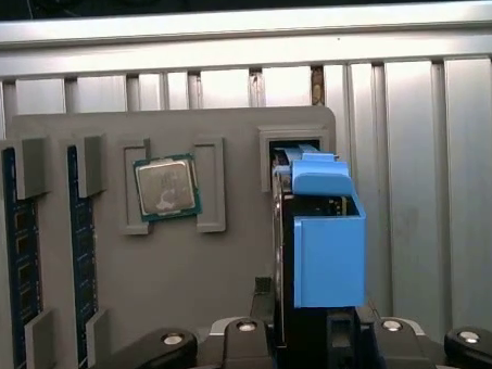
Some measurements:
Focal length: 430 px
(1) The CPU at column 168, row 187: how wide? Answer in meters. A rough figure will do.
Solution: 0.04 meters
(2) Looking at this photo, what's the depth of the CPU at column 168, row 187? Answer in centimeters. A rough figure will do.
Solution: 26 centimeters
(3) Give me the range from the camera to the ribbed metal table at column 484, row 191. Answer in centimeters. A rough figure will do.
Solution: 29 centimeters
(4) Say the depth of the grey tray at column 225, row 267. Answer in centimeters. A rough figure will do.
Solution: 27 centimeters
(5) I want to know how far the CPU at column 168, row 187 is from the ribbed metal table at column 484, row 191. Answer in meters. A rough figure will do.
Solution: 0.21 meters
